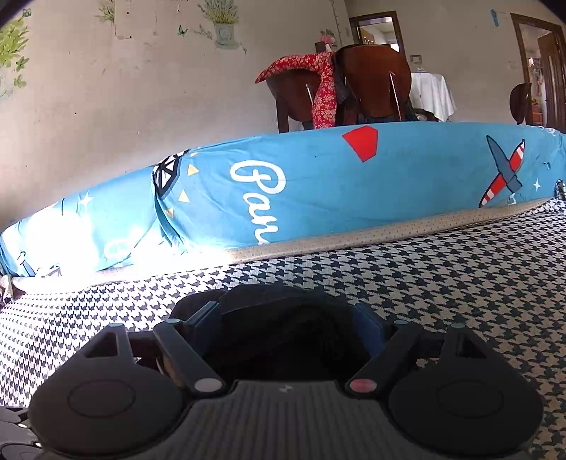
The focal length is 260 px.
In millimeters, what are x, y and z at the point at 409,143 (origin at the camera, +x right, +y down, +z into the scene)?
(201, -167, 369)

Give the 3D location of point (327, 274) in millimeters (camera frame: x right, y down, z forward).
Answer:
(54, 35, 331)

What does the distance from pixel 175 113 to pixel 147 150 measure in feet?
0.726

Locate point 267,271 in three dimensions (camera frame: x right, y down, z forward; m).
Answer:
(-0.024, 0.034, 0.356)

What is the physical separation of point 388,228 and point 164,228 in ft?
1.162

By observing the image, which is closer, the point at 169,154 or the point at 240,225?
the point at 240,225

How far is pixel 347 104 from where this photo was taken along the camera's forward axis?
99.6 cm

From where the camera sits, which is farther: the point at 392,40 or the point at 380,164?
the point at 392,40

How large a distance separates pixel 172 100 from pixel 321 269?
109.8 centimetres

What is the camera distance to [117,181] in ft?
1.338

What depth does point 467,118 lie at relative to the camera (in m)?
2.411

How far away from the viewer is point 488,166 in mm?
362

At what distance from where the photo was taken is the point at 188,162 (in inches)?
15.54

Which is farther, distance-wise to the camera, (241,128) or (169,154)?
(241,128)

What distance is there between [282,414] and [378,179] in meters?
0.389

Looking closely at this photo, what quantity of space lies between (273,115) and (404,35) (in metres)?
2.792

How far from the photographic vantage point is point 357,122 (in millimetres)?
1056

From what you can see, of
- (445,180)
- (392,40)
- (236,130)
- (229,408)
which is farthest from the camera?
(392,40)

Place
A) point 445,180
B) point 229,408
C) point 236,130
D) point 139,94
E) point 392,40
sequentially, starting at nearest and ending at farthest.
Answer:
point 229,408 → point 445,180 → point 139,94 → point 236,130 → point 392,40

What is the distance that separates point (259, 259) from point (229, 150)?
17.9cm

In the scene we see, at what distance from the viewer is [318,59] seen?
0.913 meters

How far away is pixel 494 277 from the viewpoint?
0.821 feet

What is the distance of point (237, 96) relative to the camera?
4.076 feet
